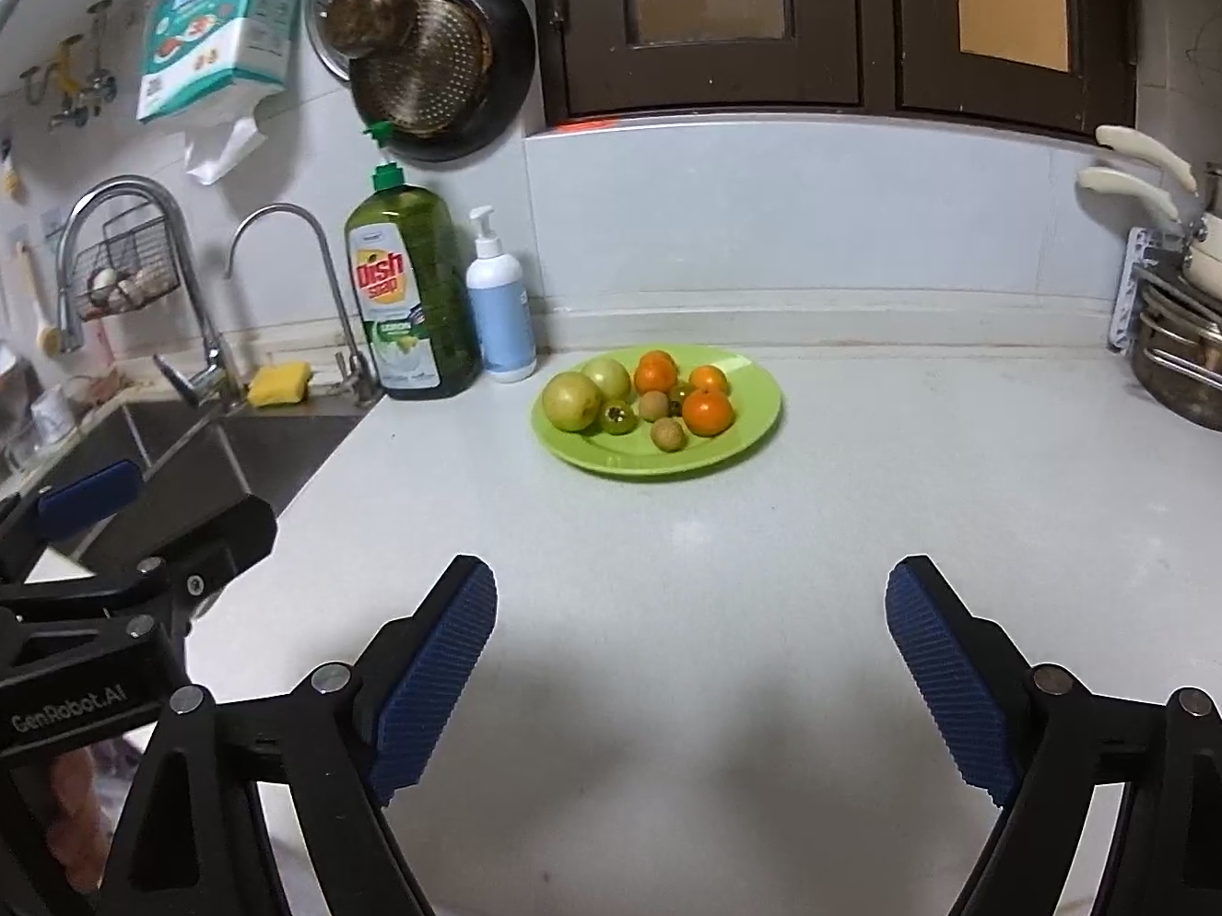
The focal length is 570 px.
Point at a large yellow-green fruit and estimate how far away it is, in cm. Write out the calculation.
Location: (570, 399)
Edges: (550, 380), (592, 425)
Apparent size = √((592 − 550)² + (425 − 380)²) = 62 px
Actual size ≈ 5.3 cm
Depth = focal length × actual size ÷ apparent size = 570 × 5.3 ÷ 62 = 48.7 cm
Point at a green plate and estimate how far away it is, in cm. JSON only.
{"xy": [739, 436], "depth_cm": 45.5}
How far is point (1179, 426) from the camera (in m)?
0.441
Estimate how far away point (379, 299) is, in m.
0.506
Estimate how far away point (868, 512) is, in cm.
38.8
